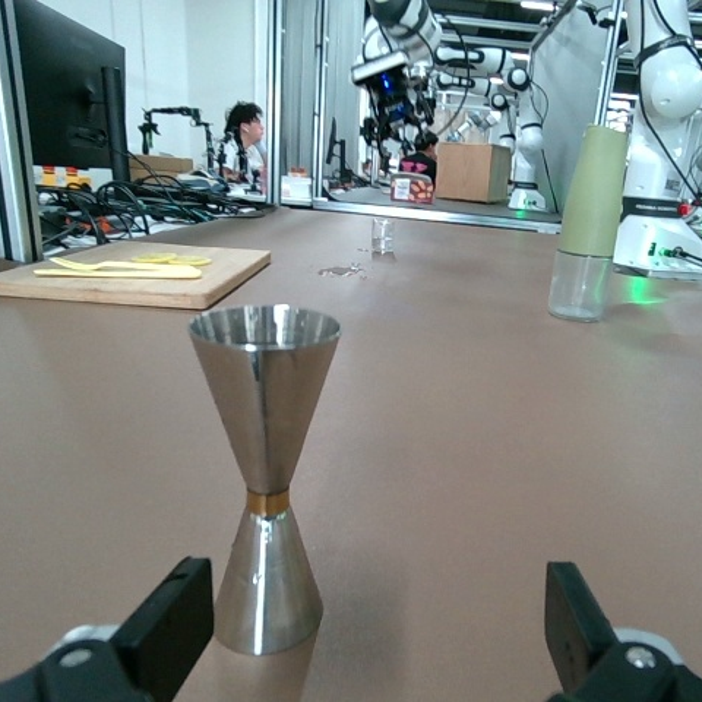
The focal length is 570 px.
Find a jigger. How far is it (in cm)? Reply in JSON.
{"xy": [263, 357], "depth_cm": 15.7}
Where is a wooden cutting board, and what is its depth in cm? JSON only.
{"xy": [231, 266], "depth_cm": 77.4}
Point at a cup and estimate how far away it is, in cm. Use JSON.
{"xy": [380, 233], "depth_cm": 123.3}
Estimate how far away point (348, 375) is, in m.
0.464
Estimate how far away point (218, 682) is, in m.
0.182
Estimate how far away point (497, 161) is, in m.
3.363
